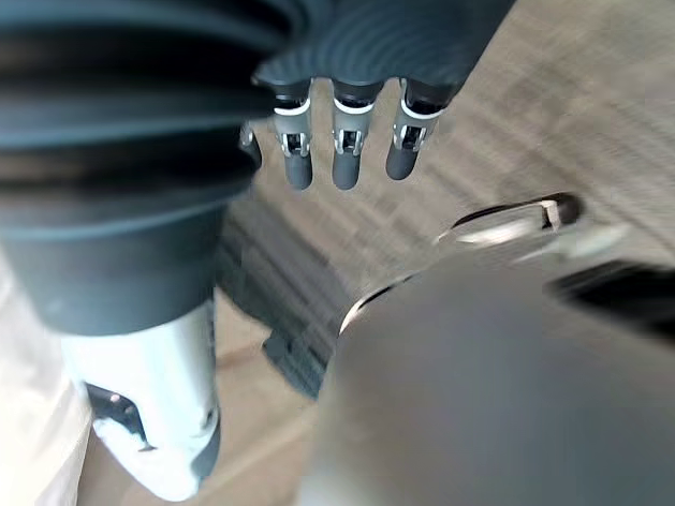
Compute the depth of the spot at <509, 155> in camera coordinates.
547 mm
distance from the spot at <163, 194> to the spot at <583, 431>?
96 mm
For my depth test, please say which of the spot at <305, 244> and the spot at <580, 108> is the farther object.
the spot at <305, 244>
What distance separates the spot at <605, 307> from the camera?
118 mm
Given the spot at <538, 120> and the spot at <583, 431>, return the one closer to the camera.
the spot at <583, 431>
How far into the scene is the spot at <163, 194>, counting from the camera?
46 mm
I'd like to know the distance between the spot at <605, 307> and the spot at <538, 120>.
510 mm
